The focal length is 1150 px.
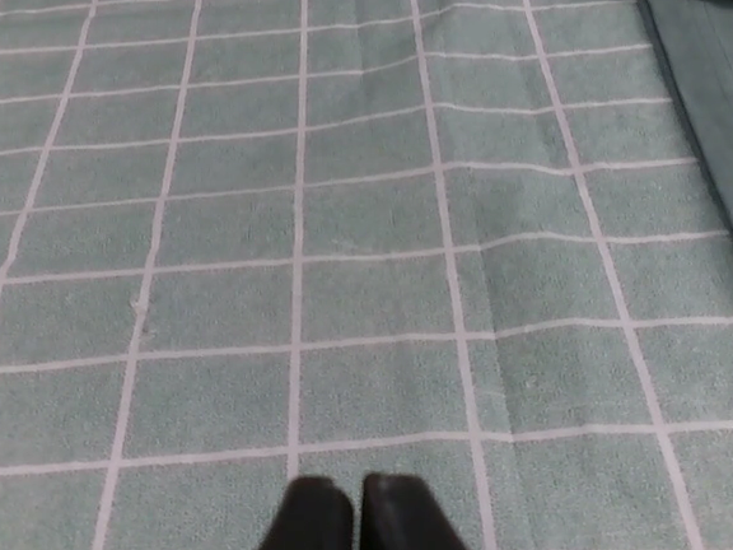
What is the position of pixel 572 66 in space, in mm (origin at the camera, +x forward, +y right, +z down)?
(442, 79, -80)

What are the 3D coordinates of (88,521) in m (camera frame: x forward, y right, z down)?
(0.288, -0.070, 0.062)

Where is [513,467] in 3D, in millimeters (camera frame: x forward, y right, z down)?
(291, 37, 49)

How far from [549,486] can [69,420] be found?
0.430 ft

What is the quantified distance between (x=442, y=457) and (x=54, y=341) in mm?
125

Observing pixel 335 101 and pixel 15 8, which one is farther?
pixel 15 8

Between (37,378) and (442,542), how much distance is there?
25.1 centimetres

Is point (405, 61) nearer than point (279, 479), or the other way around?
point (279, 479)

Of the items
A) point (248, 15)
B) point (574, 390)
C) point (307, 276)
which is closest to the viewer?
point (574, 390)

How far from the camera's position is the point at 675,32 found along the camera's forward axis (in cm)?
45.6

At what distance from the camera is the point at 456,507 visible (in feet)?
0.927

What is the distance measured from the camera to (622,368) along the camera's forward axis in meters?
0.316

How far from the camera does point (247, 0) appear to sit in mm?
510

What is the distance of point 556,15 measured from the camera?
476mm

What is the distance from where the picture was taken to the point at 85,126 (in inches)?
17.17

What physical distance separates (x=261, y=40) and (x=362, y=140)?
0.094 metres

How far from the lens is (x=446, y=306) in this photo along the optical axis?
0.340 metres

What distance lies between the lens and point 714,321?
1.075 ft

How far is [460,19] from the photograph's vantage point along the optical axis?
479 mm

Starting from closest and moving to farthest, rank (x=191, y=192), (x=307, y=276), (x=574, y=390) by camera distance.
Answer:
(x=574, y=390) < (x=307, y=276) < (x=191, y=192)

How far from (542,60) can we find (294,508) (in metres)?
0.370

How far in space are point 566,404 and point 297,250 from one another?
105 mm

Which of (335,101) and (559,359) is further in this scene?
(335,101)
